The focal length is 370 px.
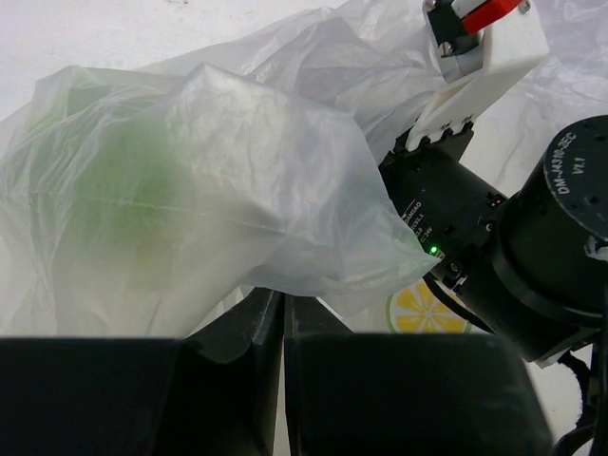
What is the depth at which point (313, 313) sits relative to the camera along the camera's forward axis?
9.4 cm

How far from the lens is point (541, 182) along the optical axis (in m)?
0.12

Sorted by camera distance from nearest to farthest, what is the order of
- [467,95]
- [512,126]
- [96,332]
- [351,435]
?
1. [351,435]
2. [467,95]
3. [96,332]
4. [512,126]

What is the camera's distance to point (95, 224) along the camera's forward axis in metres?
0.26

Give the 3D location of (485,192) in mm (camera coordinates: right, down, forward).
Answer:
(92, -21, 182)

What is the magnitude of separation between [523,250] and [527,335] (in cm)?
4.6

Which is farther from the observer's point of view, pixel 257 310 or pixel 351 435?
pixel 257 310

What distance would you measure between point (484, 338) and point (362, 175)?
0.16 metres

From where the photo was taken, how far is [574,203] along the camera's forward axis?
0.12m

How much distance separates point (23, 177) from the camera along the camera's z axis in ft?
0.84

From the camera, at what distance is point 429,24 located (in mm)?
149

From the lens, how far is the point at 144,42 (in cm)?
30.5

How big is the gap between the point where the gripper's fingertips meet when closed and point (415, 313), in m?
0.21

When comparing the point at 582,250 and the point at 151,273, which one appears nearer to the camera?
the point at 582,250

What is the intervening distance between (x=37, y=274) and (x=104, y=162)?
0.292ft

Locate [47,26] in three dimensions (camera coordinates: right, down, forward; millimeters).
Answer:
(-192, -158, 279)

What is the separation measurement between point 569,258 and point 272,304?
101mm

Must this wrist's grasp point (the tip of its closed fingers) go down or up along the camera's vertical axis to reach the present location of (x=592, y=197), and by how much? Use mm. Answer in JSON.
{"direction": "up", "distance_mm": 29}

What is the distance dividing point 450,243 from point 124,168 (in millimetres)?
223

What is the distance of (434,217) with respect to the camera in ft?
0.60

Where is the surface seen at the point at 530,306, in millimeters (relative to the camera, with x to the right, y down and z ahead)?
(93, 29, 149)

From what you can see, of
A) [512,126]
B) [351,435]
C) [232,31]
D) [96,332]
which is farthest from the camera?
[512,126]

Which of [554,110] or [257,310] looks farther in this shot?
[554,110]

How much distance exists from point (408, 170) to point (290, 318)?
0.13 meters

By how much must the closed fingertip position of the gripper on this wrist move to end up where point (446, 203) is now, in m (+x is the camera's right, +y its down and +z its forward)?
(0.077, -0.032, 0.032)

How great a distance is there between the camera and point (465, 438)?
0.03m

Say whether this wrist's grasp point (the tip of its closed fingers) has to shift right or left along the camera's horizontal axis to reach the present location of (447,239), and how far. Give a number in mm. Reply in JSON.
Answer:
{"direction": "right", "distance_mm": 76}
